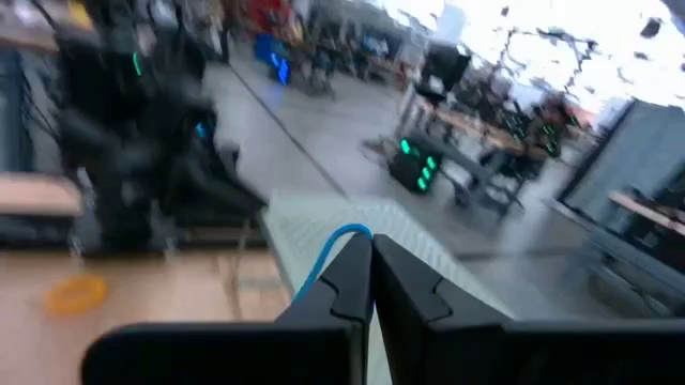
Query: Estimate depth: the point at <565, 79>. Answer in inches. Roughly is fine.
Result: approximately 128 in
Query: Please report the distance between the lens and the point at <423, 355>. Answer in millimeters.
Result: approximately 64 mm
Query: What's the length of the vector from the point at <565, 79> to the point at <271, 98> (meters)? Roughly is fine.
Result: approximately 3.51 m
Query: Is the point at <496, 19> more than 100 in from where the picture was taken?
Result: yes
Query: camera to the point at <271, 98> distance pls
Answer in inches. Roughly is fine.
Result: approximately 193 in
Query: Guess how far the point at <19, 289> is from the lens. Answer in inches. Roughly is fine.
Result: approximately 15 in
